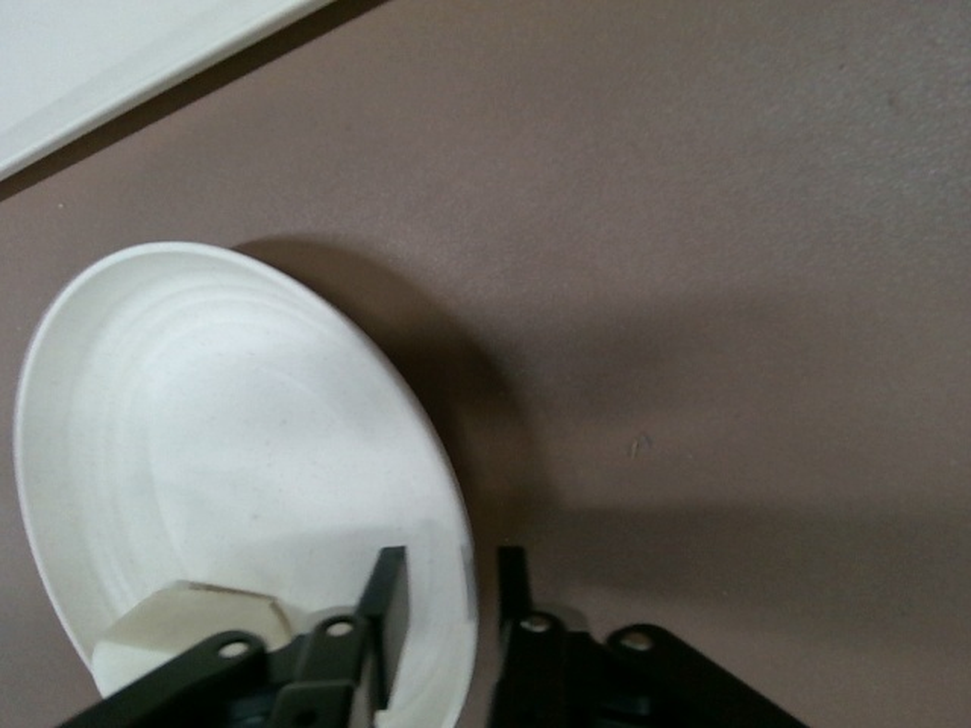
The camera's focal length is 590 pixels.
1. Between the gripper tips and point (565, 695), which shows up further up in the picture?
the gripper tips
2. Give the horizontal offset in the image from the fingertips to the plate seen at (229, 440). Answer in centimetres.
8.3 to the left
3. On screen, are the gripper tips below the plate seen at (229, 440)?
yes
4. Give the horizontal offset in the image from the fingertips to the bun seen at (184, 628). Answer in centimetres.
9.9 to the left
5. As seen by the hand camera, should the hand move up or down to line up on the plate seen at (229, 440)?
up
